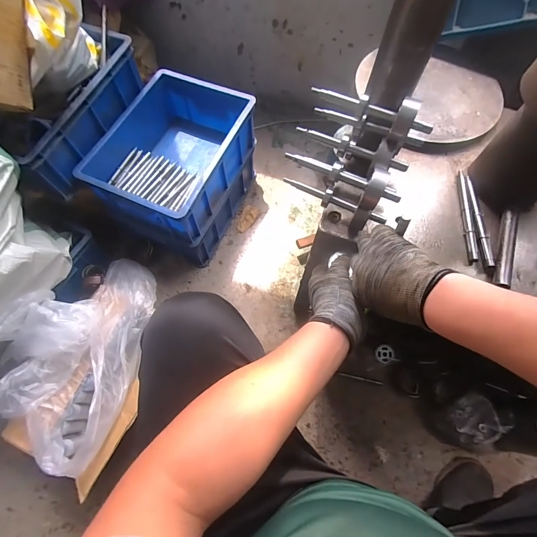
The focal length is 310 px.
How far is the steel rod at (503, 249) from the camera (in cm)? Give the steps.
Edge pixels: (511, 210), (501, 286)
True size ~ 11.3 cm
Apparent size = sqrt((511 - 501)**2 + (286 - 210)**2) = 77 px
Depth = focal length * true size / apparent size = 310 * 11.3 / 77 = 45.5 cm
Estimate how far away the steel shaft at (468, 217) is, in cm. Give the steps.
Edge pixels: (459, 170), (474, 263)
True size ~ 14.7 cm
Apparent size = sqrt((474 - 459)**2 + (263 - 170)**2) = 94 px
Depth = focal length * true size / apparent size = 310 * 14.7 / 94 = 48.5 cm
